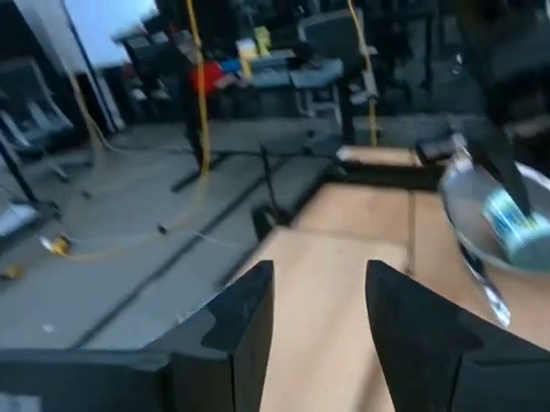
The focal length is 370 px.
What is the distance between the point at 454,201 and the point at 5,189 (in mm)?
4072

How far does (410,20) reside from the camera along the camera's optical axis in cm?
320.3

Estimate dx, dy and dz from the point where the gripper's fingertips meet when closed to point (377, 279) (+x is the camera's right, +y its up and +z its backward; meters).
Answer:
(0.013, 0.002, 0.017)

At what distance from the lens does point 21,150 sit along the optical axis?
12.389 ft

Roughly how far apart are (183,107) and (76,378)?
279.4 centimetres

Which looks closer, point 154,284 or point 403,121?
point 154,284

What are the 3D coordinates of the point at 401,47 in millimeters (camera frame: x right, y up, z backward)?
(1143, 1433, -3318)

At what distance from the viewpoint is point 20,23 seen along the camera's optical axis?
3757mm

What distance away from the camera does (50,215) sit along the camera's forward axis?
3.02 meters

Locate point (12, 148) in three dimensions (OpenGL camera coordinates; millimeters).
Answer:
(-2600, 572, -3702)

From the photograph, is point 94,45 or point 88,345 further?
point 94,45

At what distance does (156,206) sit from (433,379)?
2.99 meters

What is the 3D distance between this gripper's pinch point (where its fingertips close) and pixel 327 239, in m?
0.42

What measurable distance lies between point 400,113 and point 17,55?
3769 millimetres

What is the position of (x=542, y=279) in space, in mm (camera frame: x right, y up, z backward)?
(327, -90, -440)

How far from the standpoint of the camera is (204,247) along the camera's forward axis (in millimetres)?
2266

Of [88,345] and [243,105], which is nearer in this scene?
[88,345]

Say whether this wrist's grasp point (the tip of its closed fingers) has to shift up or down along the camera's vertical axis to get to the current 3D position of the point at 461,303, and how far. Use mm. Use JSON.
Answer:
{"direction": "down", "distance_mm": 97}

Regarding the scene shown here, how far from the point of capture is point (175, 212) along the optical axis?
276.0 centimetres

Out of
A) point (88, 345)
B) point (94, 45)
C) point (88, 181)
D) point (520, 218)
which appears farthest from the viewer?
point (94, 45)

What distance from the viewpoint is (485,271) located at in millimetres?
464

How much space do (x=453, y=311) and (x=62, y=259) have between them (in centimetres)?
279.6

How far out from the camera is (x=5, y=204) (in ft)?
10.54

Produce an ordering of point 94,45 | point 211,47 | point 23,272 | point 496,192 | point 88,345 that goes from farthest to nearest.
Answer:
point 94,45 → point 211,47 → point 23,272 → point 88,345 → point 496,192

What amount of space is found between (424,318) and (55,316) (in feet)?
7.52

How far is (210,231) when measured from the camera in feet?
7.93

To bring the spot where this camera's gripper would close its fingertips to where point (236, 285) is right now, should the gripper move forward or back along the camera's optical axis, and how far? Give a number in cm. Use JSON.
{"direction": "back", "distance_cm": 2.2}
